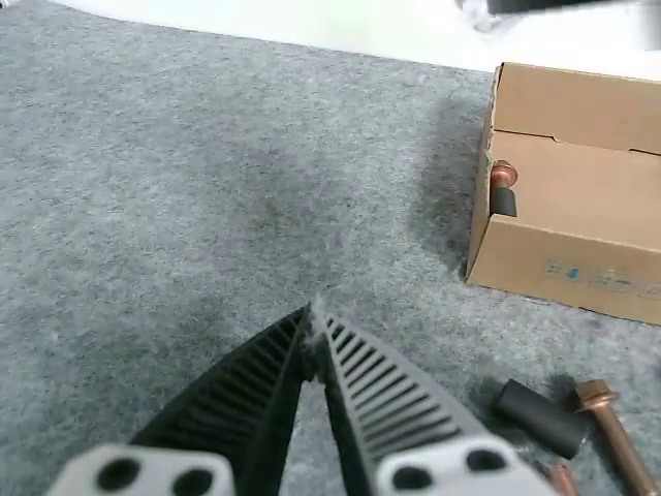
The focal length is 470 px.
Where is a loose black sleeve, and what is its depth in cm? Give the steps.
Pixel: (537, 415)
Opposite edges: (531, 437), (550, 400)
Size in the image = √((550 - 531)² + (437 - 400)²) = 42 px
Actual size ≈ 1.7 cm
Distance = focal length · actual size / size in the image = 470 · 1.7 / 42 = 19.0 cm
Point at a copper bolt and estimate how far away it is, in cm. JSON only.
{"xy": [611, 438], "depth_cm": 18.7}
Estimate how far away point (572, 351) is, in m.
0.22
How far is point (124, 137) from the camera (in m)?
0.32
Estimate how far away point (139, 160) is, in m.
0.31
